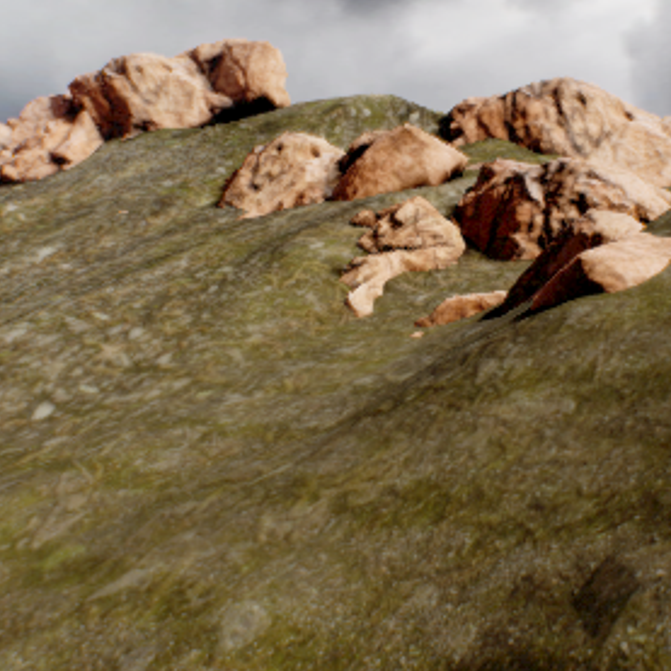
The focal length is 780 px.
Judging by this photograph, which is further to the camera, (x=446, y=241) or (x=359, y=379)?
(x=446, y=241)

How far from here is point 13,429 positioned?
2931 cm

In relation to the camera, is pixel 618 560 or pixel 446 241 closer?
pixel 618 560

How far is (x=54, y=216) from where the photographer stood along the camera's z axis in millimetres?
70351

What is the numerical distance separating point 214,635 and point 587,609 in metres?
5.57

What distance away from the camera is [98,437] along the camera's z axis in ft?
84.5

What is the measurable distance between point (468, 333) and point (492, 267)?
1449cm

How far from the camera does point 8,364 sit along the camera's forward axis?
35.4 meters

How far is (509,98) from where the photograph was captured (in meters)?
72.2

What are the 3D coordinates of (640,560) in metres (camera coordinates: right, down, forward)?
(3.56, 2.56, 8.99)

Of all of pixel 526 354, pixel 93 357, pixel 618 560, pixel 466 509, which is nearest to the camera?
pixel 618 560

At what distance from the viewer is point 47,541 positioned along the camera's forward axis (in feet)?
58.7

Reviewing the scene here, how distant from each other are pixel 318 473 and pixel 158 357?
1881cm

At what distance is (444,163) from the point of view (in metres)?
52.6

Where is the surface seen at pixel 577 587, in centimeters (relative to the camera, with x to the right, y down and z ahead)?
(296, 298, 951)

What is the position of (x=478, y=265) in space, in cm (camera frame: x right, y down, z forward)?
(755, -377, 3958)

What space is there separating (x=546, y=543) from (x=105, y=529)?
33.9ft

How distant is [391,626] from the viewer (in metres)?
10.8

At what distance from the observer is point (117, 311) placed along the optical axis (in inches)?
1553

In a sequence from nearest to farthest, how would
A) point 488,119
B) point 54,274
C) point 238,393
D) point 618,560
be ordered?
1. point 618,560
2. point 238,393
3. point 54,274
4. point 488,119

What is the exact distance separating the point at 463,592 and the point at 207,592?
14.6 feet

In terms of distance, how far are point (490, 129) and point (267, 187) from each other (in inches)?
936
